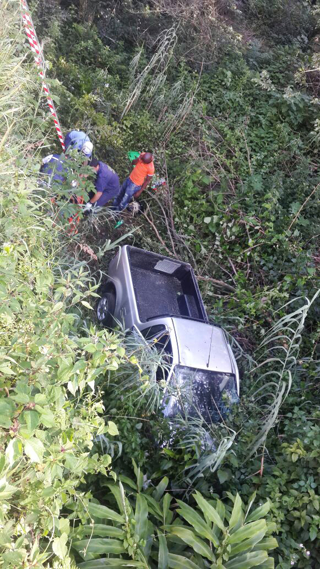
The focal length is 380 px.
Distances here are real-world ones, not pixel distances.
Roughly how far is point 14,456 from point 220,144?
7.47 m

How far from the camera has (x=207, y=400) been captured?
419 cm

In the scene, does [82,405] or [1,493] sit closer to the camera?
[1,493]

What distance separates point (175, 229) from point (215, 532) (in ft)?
16.2

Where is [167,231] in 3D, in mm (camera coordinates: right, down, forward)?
(125, -926, 6660)

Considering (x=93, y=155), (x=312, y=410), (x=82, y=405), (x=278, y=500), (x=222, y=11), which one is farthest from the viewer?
(x=222, y=11)

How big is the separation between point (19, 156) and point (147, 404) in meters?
2.36

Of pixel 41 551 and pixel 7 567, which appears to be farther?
pixel 41 551

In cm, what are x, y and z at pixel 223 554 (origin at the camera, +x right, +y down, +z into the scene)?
(40, 169, 239)

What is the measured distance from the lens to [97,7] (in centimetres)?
884

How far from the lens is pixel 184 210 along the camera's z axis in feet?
22.1

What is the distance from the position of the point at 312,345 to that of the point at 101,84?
6.30 metres

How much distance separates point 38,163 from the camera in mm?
3438

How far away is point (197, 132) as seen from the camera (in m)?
7.93

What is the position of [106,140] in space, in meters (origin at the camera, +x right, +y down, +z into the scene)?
(-0.94, -2.53, 6.70)

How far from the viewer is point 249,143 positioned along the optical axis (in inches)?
311

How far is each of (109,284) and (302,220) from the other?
358 centimetres

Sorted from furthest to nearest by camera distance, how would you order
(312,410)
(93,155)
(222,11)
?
(222,11)
(93,155)
(312,410)

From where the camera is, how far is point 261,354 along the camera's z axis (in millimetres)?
5426

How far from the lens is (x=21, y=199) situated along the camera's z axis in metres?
2.35

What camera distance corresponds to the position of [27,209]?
2922 millimetres

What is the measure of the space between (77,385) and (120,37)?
9598 millimetres

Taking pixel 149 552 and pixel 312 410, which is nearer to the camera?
pixel 149 552
